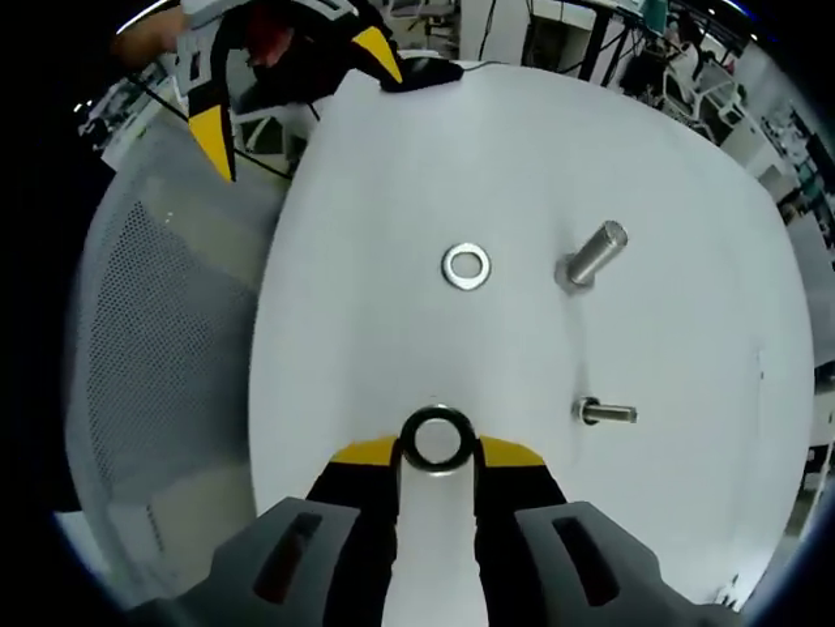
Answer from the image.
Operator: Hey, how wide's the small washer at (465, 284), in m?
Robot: 0.033 m.
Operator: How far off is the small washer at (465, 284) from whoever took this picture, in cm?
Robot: 18.8 cm.
